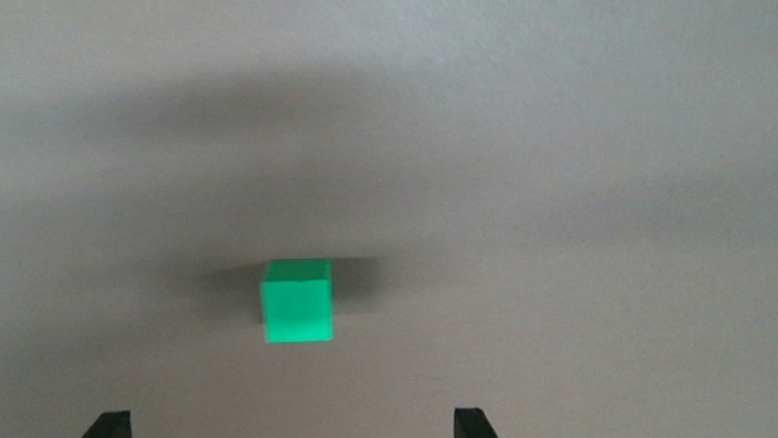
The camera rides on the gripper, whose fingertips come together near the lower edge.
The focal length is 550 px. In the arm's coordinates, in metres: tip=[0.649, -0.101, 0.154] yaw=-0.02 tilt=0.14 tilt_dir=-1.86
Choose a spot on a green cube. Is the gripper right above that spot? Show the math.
Green cube: at (295, 288)
Going straight down, the gripper lands at: (317, 260)
Error right in the picture ≈ -0.011 m
Error up in the picture ≈ -0.009 m
Picture right, in the arm's axes = (cos(yaw), sin(yaw)) = (cos(-0.02), sin(-0.02)) = (1.000, -0.020)
Picture up, in the arm's axes = (-sin(yaw), cos(yaw)) = (0.020, 1.000)
Move = error right · picture right + error up · picture up = -0.011 · (1.000, -0.020) + (-0.009) · (0.020, 1.000) = (-0.011, -0.009) m
Target = tip + move = (0.649, -0.101) + (-0.011, -0.009) = (0.638, -0.110) m
Length of the move = √((-0.011)² + (-0.009)²) = 0.014 m
Lined up (within 0.02 m)? 0.014 < 0.02, so yes
